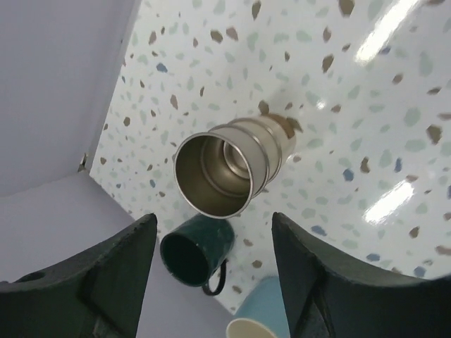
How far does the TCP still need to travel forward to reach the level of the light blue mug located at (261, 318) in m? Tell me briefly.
I'd say 0.010 metres.
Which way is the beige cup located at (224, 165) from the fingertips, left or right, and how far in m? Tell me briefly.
0.003 metres right, roughly.
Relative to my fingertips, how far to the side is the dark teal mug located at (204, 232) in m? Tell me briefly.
0.027 metres left.
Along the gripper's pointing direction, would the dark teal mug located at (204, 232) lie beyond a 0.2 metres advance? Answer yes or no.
No
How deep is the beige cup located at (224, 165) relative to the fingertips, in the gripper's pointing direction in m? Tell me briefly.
Approx. 0.128 metres.
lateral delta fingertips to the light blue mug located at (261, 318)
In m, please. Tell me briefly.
0.047 metres right, approximately.
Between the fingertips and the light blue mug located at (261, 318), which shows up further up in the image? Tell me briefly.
The fingertips are further up in the image.
